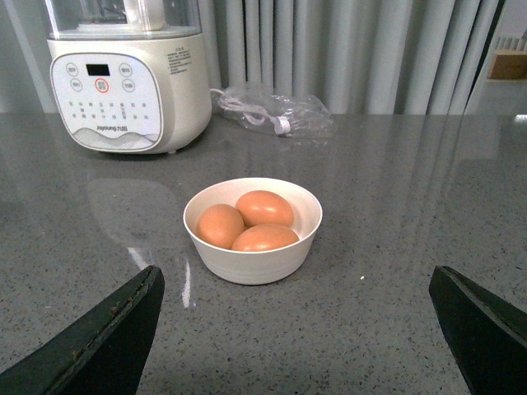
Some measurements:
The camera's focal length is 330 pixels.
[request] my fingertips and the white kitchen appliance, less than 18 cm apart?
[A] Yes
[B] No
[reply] B
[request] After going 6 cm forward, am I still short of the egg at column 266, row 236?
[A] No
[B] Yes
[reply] B
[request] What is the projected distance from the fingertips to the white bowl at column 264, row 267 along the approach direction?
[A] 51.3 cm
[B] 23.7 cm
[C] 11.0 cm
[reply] C
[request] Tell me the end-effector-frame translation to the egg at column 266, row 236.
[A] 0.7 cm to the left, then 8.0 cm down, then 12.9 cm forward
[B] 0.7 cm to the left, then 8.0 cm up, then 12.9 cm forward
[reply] A
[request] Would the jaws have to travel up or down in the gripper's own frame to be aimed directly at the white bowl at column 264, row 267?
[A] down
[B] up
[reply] A
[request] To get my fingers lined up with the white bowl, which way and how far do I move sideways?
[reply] 0.8 cm to the left
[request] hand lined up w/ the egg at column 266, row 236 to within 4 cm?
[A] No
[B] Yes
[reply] A
